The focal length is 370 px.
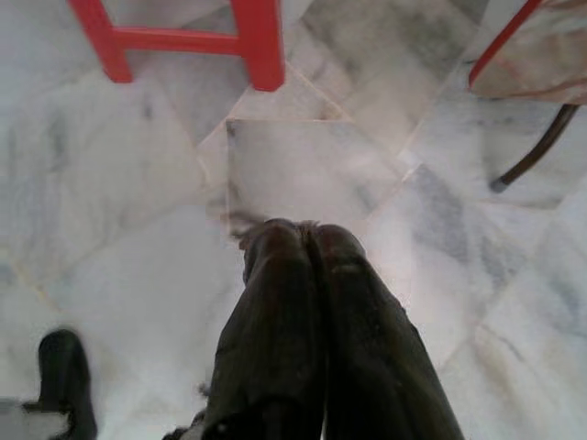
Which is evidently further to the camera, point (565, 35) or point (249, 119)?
point (249, 119)

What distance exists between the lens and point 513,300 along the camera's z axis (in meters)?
0.66

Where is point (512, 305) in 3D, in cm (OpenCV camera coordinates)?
(39.9, 17.0, 65.7)

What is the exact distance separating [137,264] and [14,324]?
8.53 inches

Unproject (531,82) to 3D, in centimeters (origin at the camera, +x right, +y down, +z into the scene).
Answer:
(27.6, -14.7, 41.8)

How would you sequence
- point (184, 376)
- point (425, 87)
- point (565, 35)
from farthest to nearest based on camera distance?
point (425, 87) → point (184, 376) → point (565, 35)

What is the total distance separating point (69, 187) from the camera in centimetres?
64.6

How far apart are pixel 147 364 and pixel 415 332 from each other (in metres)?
0.65

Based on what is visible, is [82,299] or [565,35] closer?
[565,35]

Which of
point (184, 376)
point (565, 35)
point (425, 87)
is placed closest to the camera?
point (565, 35)

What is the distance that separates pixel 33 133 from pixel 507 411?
0.96m

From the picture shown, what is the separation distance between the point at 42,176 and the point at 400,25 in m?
0.73

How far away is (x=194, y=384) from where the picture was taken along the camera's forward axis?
1.995ft

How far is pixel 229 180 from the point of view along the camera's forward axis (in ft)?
2.17

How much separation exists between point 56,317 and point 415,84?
2.512 ft

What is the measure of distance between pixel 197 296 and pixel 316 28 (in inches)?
21.75

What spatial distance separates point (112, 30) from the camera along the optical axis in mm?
551

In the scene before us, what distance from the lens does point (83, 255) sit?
629 mm

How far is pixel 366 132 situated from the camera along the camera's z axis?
69.1 centimetres

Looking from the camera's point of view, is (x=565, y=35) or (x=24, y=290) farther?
(x=24, y=290)

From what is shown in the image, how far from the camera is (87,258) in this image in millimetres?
629

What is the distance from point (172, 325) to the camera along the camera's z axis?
0.62m

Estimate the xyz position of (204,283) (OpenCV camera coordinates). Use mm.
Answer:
(-147, 123, 633)
